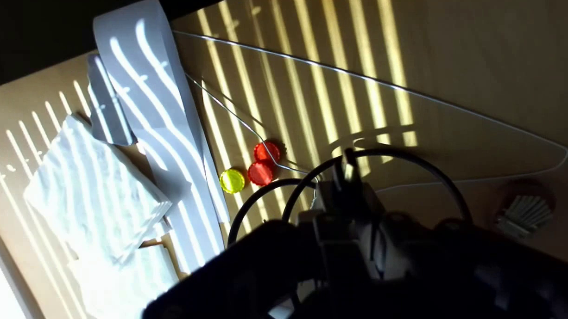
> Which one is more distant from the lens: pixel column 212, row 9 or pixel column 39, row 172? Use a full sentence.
Between pixel column 212, row 9 and pixel column 39, row 172, the more distant from the lens is pixel column 39, row 172.
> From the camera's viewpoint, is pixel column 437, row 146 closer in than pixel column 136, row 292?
Yes
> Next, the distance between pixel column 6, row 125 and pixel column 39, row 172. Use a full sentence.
distance from pixel column 6, row 125 to pixel column 39, row 172 is roughly 7.6 cm
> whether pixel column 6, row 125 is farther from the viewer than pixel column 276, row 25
Yes
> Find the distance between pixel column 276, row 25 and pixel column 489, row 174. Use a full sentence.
The real-world distance between pixel column 276, row 25 and pixel column 489, row 174 is approximately 27.7 cm.
